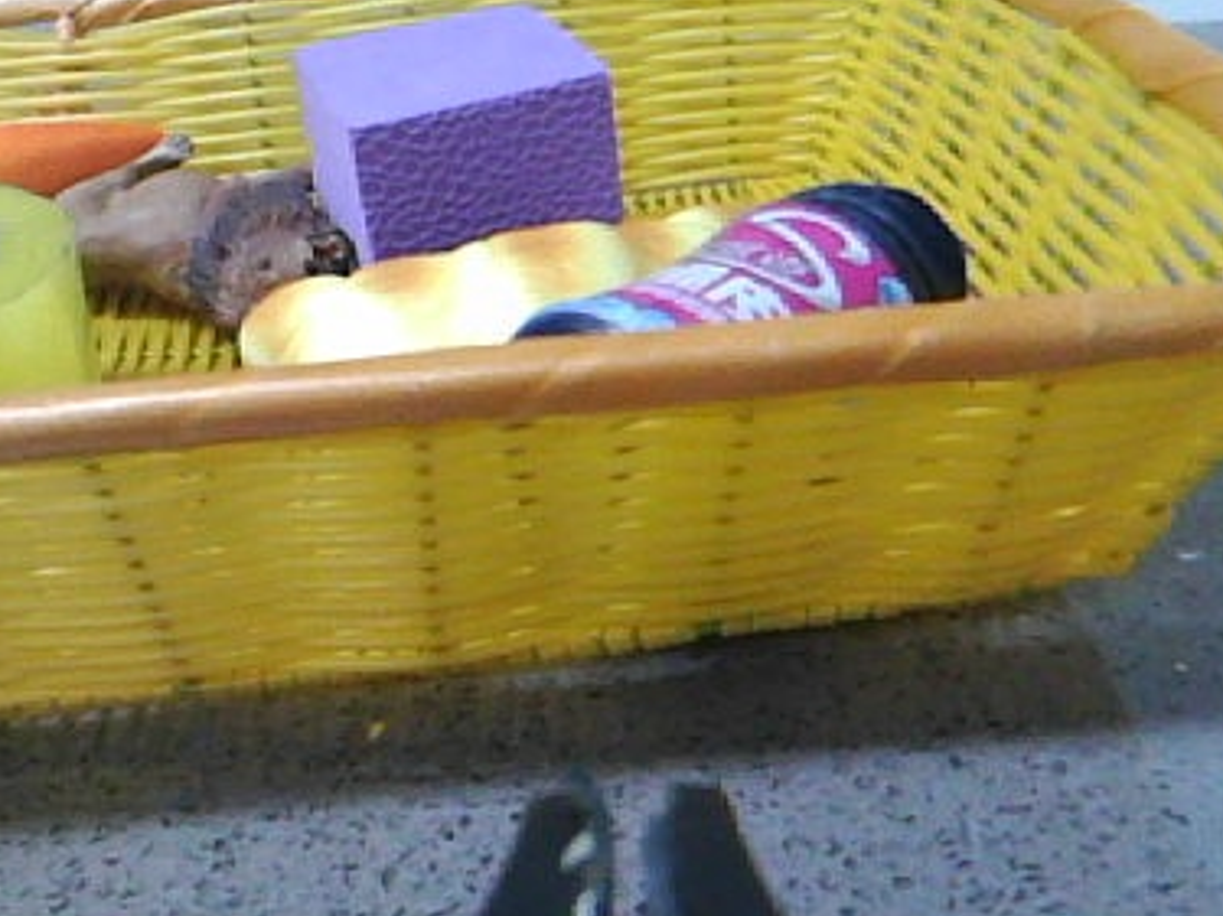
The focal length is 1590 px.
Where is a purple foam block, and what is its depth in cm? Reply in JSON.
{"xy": [454, 128], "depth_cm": 33.7}
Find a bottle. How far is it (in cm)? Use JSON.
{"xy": [846, 242], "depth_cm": 27.3}
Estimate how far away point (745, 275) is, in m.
0.262
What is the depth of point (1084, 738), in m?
0.242
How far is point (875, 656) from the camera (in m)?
0.263
